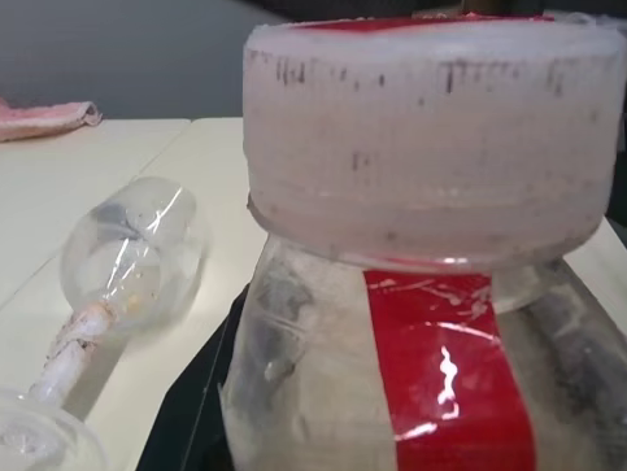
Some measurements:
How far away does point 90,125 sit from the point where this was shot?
68.3 centimeters
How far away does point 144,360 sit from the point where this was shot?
27.4 centimeters
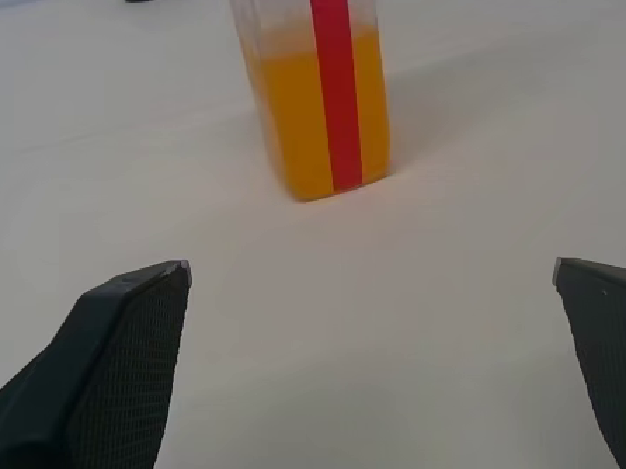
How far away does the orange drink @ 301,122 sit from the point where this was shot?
18.8 centimeters
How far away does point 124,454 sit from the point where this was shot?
7.2 centimeters
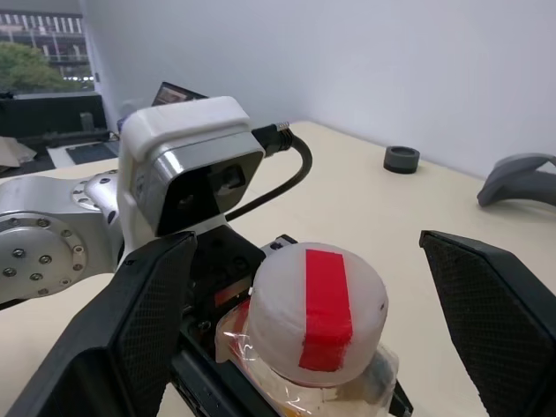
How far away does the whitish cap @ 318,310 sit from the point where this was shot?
9.2 centimeters
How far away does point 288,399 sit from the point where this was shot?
10.5 centimeters
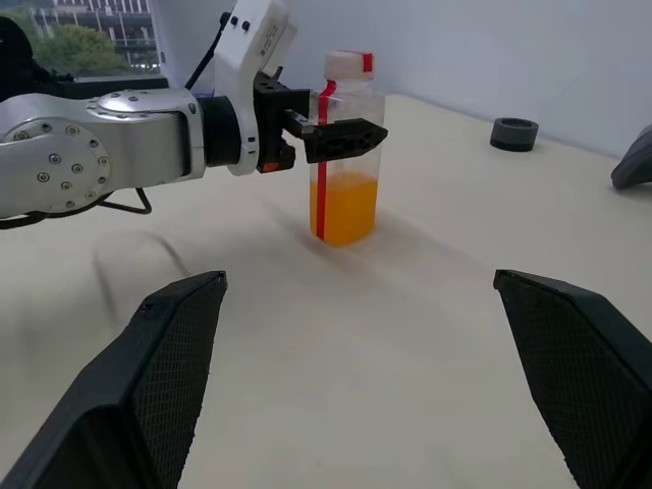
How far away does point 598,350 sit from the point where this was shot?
6.6 centimeters
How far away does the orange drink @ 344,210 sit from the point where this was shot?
35.8 centimeters
